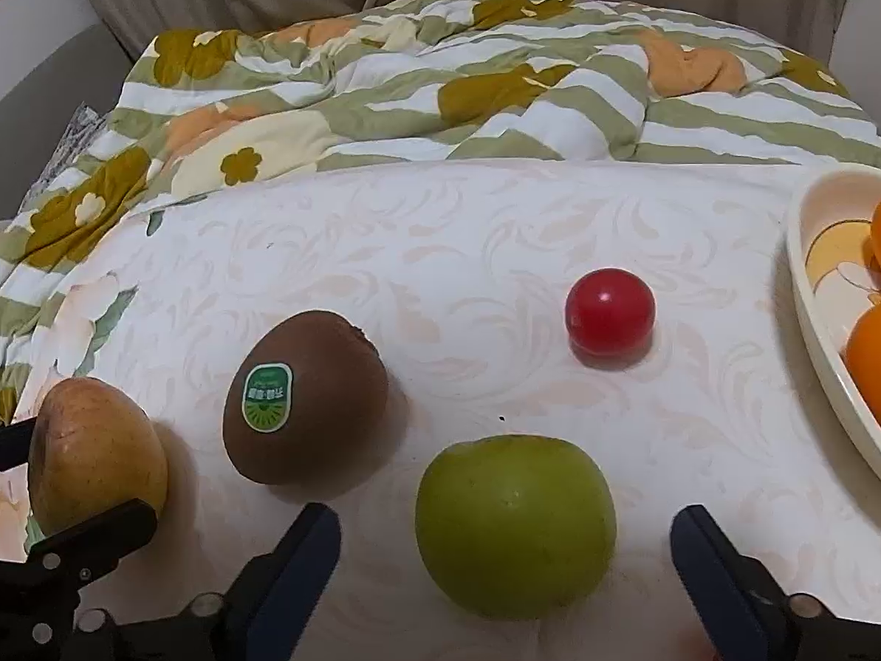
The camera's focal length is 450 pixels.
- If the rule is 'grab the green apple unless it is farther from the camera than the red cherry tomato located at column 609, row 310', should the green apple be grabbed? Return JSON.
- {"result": "yes"}
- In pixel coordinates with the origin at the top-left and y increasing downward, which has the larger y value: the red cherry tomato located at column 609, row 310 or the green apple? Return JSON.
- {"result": "the green apple"}
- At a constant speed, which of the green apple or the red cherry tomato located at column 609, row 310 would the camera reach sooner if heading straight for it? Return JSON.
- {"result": "the green apple"}
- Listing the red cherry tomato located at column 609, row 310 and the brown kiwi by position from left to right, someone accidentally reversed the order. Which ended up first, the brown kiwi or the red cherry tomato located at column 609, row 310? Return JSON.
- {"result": "the red cherry tomato"}
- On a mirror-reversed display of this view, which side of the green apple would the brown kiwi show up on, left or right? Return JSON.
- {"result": "right"}
